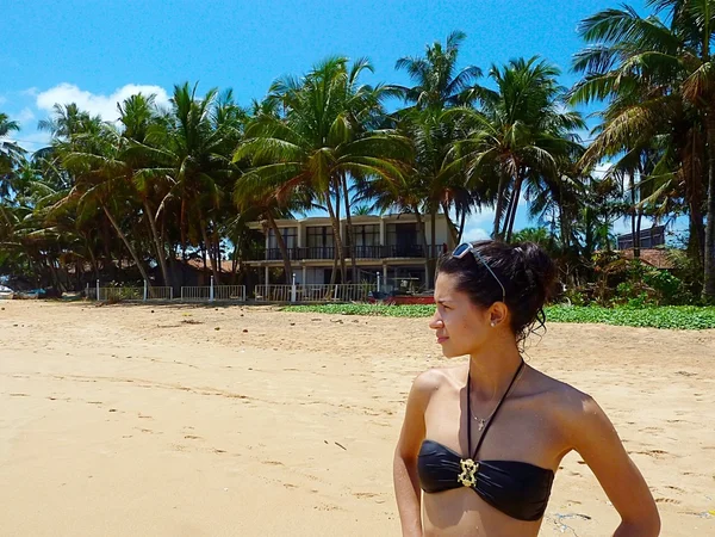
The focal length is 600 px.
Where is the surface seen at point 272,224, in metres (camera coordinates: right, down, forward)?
(-4.43, -2.26, 31.25)

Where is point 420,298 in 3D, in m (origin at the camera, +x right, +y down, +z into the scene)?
(2.21, 1.07, 21.27)

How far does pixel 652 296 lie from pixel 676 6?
326 inches

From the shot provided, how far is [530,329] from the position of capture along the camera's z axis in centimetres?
172

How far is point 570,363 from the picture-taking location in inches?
369

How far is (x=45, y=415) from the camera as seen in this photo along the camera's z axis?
18.1 feet

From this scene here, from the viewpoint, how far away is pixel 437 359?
9984mm

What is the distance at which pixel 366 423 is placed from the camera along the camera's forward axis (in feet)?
18.1

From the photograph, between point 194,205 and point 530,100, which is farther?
point 194,205

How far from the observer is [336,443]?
480cm

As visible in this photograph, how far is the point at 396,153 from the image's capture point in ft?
81.8

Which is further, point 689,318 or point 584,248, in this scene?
point 584,248

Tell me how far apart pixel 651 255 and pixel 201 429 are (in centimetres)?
2746

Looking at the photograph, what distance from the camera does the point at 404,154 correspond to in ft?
82.6

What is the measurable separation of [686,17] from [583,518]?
58.3ft

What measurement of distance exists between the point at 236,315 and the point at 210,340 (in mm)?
6271

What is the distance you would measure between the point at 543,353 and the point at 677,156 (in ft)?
45.0

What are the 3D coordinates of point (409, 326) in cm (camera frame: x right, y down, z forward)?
(125, 139, 1447)

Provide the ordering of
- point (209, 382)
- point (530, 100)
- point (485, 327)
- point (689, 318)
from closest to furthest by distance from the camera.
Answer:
1. point (485, 327)
2. point (209, 382)
3. point (689, 318)
4. point (530, 100)

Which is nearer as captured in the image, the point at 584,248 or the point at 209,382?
the point at 209,382

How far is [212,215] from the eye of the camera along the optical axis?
33.5 meters

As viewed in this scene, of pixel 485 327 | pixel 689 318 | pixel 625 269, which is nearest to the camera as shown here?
pixel 485 327

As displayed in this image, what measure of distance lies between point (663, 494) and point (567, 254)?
69.8ft
